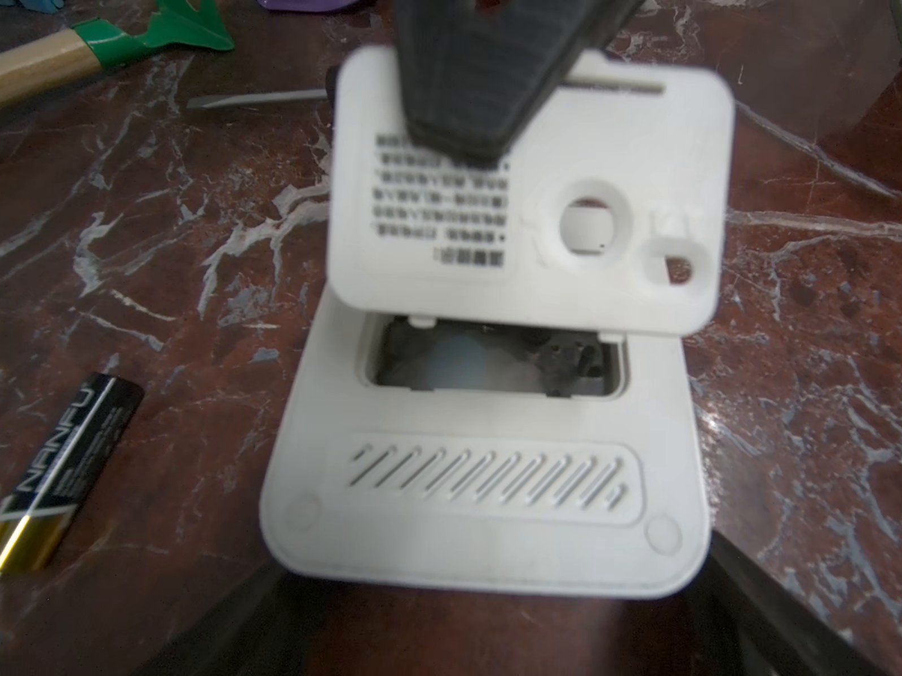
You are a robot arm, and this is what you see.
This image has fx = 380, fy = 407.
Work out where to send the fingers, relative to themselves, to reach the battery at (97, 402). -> Left: 5 in / up: 1 in / forward: 1 in
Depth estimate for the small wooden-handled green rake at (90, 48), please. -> Around 8 in
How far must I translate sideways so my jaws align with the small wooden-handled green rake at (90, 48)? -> Left: 8 in
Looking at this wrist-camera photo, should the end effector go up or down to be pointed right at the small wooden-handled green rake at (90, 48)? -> Up
